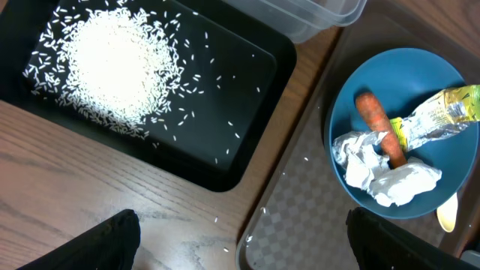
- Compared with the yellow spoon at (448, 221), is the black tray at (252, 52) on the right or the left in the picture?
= left
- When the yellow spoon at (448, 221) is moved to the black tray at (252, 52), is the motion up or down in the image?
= up
